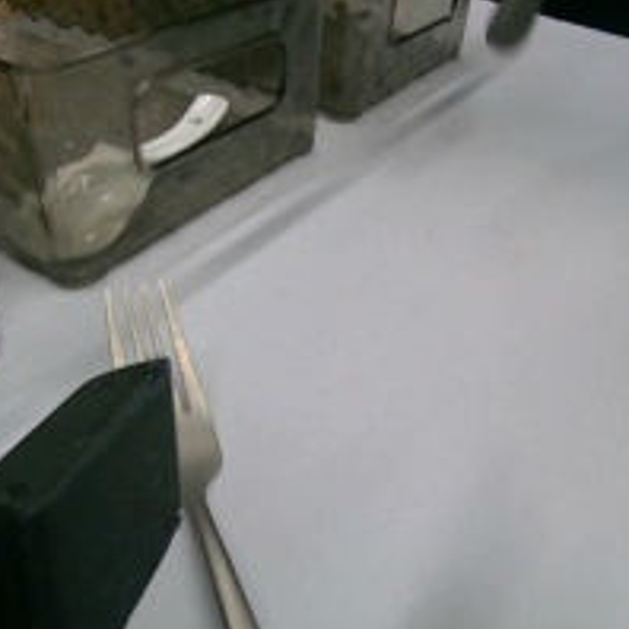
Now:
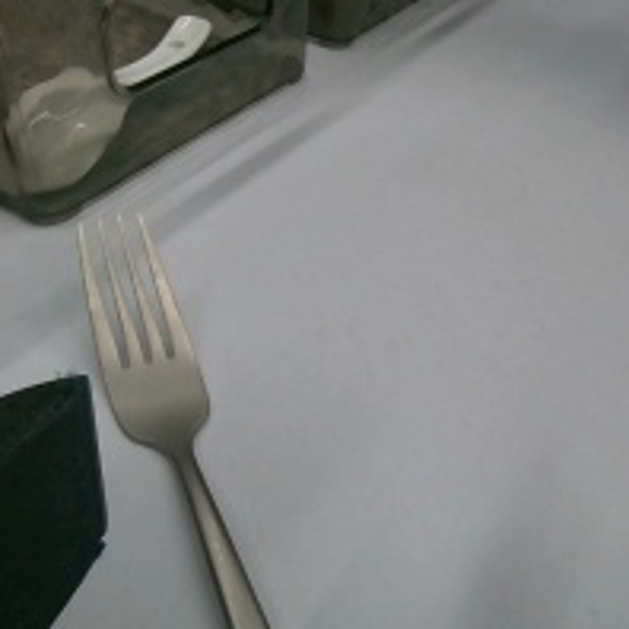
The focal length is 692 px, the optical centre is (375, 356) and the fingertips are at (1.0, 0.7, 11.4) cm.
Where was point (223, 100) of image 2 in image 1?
[239, 172]
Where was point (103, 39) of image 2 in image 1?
[132, 124]
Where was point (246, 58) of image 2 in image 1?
[261, 134]
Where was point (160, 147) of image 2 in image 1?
[179, 216]
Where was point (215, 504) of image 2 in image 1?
[225, 549]
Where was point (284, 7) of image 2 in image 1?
[296, 86]
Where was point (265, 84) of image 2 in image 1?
[277, 157]
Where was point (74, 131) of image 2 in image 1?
[102, 203]
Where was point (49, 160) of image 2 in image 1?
[79, 229]
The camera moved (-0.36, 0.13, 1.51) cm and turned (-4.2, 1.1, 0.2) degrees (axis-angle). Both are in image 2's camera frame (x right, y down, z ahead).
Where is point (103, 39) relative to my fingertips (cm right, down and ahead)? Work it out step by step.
Match in image 1: (132, 124)
Lens distortion: small
With the camera's turn undone = (132, 124) rotated by (4.2, -1.1, -0.2) degrees = (109, 65)
Disparity in y = 65 - 39 = 26 px
Pixels from centre = 65 - 356 = -291 px
Depth = (focal length · move down - pixels from centre · move ahead) / disparity = (692 · 0.13 - (-291) · 1.51) / 26 = (89.96 - (-439.41)) / 26 = 529.37 / 26 = 20.4 cm
Right of the camera = (x - centre x) · depth / focal length = (103 - 375) · 20.4 / 692 = -8.0 cm
Down from the camera = (y - centre y) · depth / focal length = (39 - 356) · 20.4 / 692 = -9.3 cm
Offset = (right, down, depth) - fingertips = (-8.0, -9.3, 20.4) - (1.0, 0.7, 11.4) = (-9.0, -10.0, 9.0) cm
Between the fingers? no
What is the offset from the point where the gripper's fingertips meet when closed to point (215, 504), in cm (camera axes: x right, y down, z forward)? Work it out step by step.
Match in image 1: (225, 549)
Lens distortion: small
With the camera's turn undone = (225, 549) rotated by (4.2, -1.1, -0.2) degrees = (214, 497)
Disparity in y = 497 - 504 = -7 px, too small to triangulate
Depth ≈ 16.1 cm
Right of the camera = (x - centre x) · depth / focal length = (215 - 375) · 16.1 / 692 = -3.7 cm
Down from the camera = (y - centre y) · depth / focal length = (504 - 356) · 16.1 / 692 = 3.4 cm
Offset = (right, down, depth) - fingertips = (-3.7, 3.4, 16.1) - (1.0, 0.7, 11.4) = (-4.7, 2.7, 4.7) cm
Between the fingers? no
